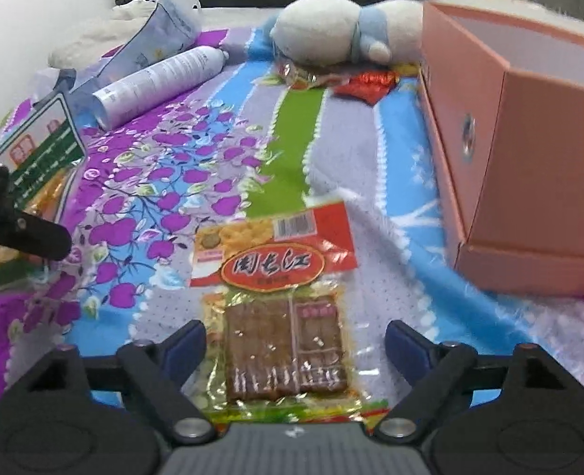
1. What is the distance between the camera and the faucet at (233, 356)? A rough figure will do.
faucet not found
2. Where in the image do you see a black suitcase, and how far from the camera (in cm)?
not in the image
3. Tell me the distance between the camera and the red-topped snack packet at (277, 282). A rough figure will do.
19 cm
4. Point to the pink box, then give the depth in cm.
(549, 161), 12 cm
